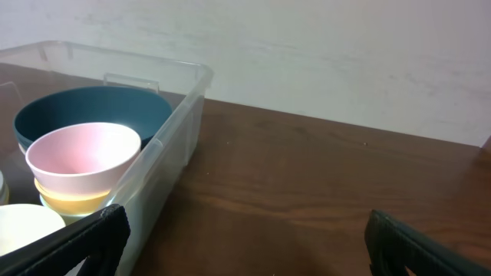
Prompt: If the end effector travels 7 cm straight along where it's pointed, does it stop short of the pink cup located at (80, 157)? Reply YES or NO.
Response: YES.

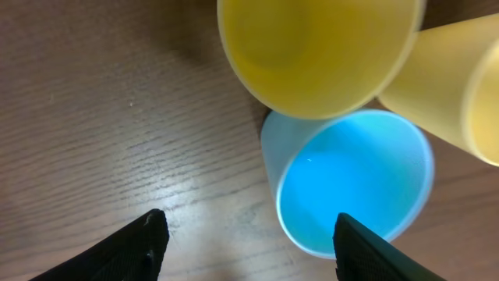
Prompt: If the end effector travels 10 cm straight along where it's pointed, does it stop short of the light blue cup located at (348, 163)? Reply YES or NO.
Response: NO.

